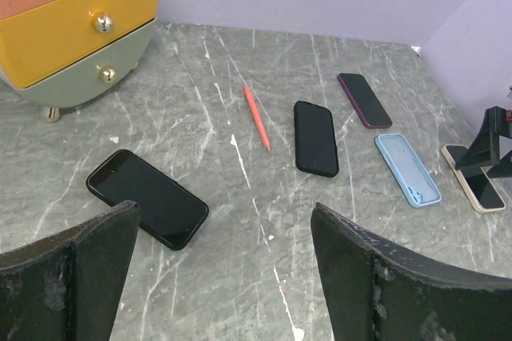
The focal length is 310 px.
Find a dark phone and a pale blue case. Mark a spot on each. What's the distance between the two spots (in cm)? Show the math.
Dark phone: pixel (371, 112), depth ≈ 62.9 cm
Pale blue case: pixel (419, 190), depth ≈ 56.5 cm
Offset across the image ≈ 16.8 cm
Depth offset = 62.9 − 56.5 = 6.4 cm
Total distance = √(offset across the image² + depth offset²) = √(16.8² + 6.4²) = 18.0 cm
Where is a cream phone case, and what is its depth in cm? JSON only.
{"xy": [481, 210], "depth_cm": 58.1}
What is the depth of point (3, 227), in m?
0.34
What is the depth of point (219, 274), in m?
0.39
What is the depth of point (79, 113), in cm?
44.3
